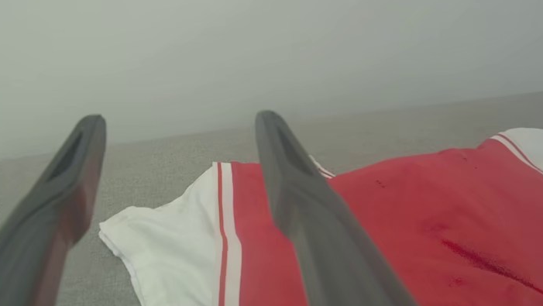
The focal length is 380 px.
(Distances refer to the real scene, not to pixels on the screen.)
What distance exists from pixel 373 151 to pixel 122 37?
402 mm

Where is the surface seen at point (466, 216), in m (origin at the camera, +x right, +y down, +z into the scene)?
(0.137, 0.044, 0.306)

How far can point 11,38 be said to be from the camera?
1.677 ft

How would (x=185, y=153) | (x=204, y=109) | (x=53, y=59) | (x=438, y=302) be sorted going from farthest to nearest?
(x=204, y=109), (x=53, y=59), (x=185, y=153), (x=438, y=302)

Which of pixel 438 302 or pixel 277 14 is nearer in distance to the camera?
pixel 438 302

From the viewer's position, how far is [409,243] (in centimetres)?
31.4

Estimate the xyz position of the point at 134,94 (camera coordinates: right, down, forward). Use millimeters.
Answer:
(-230, -97, 608)

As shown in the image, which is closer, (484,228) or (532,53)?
(484,228)

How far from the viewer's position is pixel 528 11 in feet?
2.349

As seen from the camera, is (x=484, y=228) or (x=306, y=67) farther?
(x=306, y=67)

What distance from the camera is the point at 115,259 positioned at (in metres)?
0.301

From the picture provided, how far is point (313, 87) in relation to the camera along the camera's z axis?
0.685 metres

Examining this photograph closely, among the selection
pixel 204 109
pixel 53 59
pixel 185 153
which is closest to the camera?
pixel 185 153

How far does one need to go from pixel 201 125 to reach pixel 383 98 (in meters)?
0.336

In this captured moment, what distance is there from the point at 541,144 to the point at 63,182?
440 millimetres

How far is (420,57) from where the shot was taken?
0.709 meters

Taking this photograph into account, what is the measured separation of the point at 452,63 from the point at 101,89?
0.625 m

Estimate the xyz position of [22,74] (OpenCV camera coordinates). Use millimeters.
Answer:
(-403, -122, 545)

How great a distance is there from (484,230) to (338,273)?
265 mm

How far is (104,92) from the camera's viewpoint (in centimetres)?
59.5

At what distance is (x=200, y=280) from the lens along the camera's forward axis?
28.1cm

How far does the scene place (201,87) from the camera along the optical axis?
2.068 feet

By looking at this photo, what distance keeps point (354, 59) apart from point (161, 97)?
0.340 m
